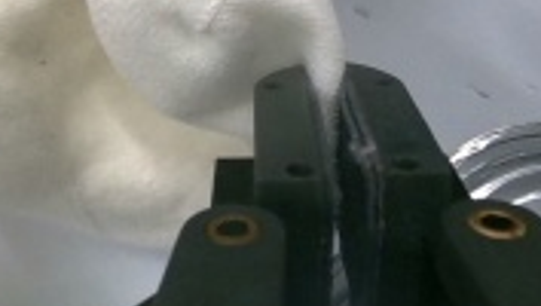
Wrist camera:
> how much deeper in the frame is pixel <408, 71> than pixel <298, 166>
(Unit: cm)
7.8 cm
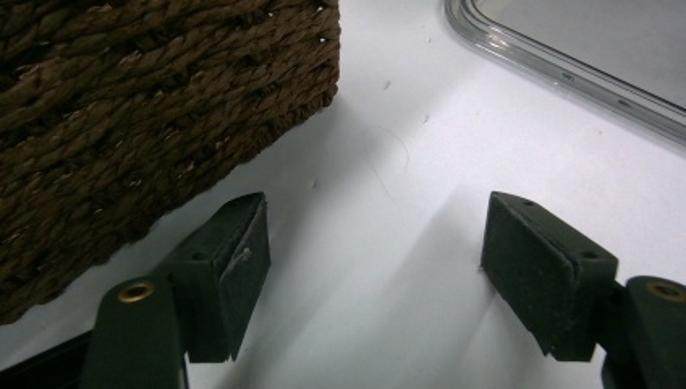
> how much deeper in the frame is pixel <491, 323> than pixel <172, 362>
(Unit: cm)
4.7 cm
